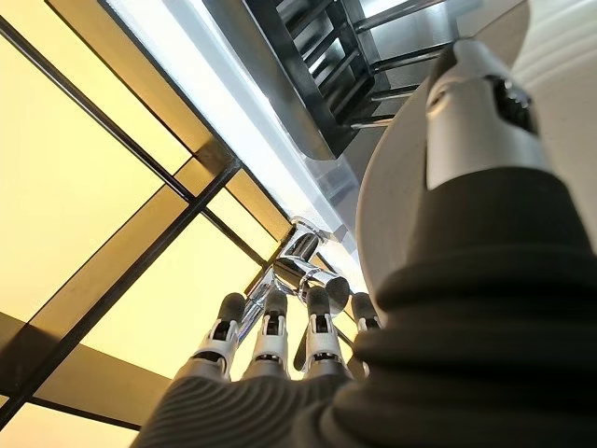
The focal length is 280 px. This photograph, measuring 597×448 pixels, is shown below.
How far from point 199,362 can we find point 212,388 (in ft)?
0.060

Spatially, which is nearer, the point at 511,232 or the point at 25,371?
the point at 511,232

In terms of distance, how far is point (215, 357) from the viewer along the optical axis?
9.2 centimetres

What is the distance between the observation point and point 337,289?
25.6 centimetres

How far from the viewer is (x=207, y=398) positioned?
0.066 meters

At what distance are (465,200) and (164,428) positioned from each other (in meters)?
0.074

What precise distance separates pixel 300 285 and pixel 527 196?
0.780 feet

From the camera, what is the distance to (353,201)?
0.270 m

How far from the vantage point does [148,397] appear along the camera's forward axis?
321 millimetres

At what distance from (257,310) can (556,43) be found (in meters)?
0.284

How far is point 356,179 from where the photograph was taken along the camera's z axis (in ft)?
0.815

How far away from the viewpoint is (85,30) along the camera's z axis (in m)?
0.228

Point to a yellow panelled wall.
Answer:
(93, 187)

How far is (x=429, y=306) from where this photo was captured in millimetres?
50

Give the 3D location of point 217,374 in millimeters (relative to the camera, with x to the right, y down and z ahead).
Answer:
(-23, 45, 86)

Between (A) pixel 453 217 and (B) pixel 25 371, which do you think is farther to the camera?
(B) pixel 25 371

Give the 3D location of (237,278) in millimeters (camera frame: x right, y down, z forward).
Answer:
(-71, 67, 367)
